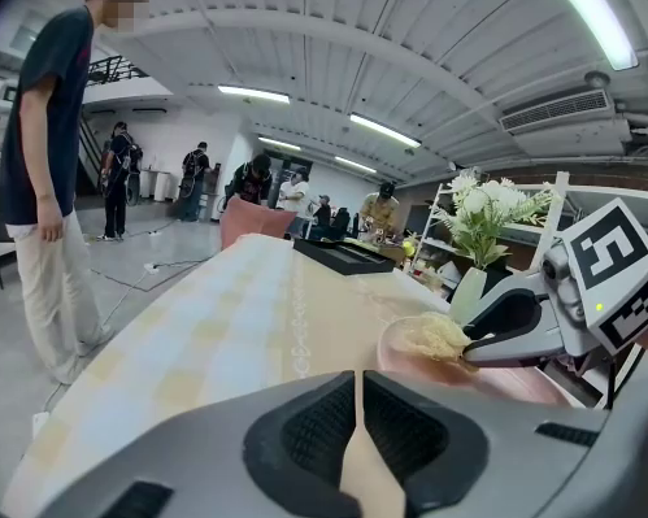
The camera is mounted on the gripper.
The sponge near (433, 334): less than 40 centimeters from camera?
yes
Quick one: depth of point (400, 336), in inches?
roughly 8.6 inches
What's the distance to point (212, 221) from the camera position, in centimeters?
roughly 464.1 centimeters
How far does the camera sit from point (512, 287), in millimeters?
roughly 144 millimeters
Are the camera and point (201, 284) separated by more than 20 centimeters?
yes
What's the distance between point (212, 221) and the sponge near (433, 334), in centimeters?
roughly 541.4 centimeters
